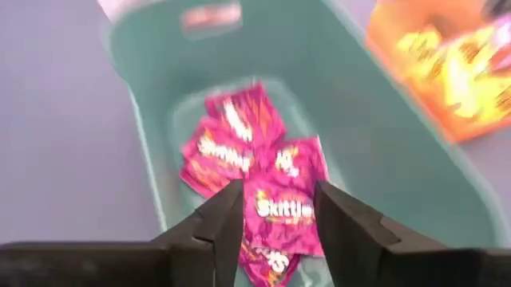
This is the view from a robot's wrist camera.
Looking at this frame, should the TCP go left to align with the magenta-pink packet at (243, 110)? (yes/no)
yes
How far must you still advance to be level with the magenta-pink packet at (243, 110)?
approximately 193 millimetres
